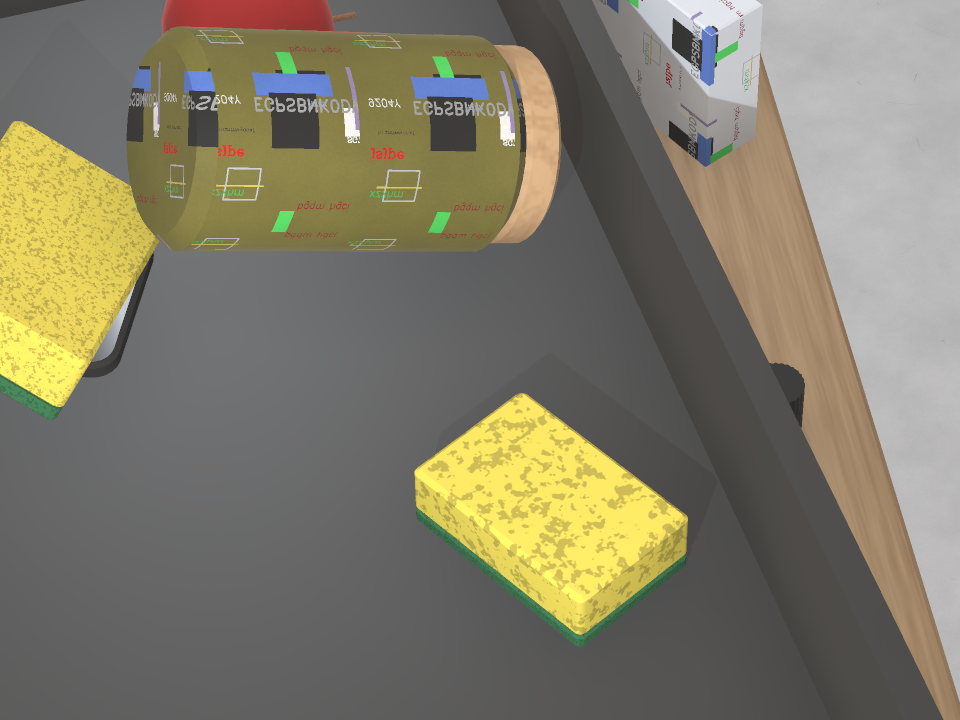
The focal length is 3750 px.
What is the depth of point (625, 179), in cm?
141.3
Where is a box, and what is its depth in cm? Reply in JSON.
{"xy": [692, 67], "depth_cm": 146.3}
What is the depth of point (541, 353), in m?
1.424
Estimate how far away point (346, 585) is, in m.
1.350
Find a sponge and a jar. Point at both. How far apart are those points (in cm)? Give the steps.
Sponge: at (551, 518), depth ≈ 133.3 cm
Jar: at (340, 141), depth ≈ 137.1 cm
Offset in the image plane ≈ 15.6 cm
Depth offset = 137.1 − 133.3 = 3.8 cm
Total distance = √(offset in the image plane² + depth offset²) = √(15.6² + 3.8²) = 16.1 cm
